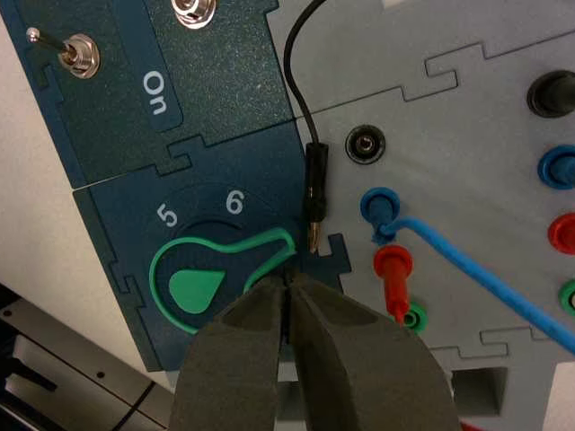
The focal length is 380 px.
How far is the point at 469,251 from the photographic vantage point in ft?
0.46

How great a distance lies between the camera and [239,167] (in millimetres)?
149

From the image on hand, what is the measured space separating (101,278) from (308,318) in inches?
9.74

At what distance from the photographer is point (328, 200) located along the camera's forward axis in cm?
14.4

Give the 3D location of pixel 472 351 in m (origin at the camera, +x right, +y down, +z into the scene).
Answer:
(0.070, 0.052, 0.149)

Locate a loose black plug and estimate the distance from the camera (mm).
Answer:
[314, 202], 140 mm

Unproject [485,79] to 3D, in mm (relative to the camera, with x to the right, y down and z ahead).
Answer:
(62, -43, 123)

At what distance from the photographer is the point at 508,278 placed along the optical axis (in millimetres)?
138

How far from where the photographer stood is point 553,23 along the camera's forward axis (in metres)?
0.12

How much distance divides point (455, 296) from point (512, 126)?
2.45 inches

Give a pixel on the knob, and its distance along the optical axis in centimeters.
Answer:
(210, 283), 14.2 centimeters

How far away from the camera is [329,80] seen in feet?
0.44

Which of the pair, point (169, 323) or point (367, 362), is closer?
point (367, 362)

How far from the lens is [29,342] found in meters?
0.44

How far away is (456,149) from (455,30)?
1.45 inches

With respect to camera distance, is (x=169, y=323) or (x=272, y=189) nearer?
(x=272, y=189)

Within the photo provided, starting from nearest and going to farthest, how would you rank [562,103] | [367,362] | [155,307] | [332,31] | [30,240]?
1. [367,362]
2. [562,103]
3. [332,31]
4. [155,307]
5. [30,240]

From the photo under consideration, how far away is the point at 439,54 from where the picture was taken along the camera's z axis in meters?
0.12

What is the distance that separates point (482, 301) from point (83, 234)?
27.1 cm
